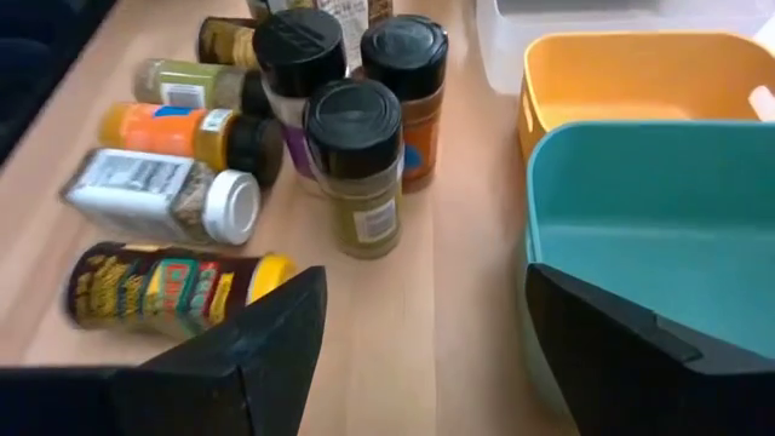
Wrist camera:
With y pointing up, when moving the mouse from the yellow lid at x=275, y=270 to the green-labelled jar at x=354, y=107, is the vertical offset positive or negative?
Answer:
positive
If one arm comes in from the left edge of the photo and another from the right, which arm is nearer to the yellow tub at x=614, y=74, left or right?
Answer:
right
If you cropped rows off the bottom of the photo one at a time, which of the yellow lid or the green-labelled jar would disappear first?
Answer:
the yellow lid
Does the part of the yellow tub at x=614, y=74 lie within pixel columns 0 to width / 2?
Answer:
no
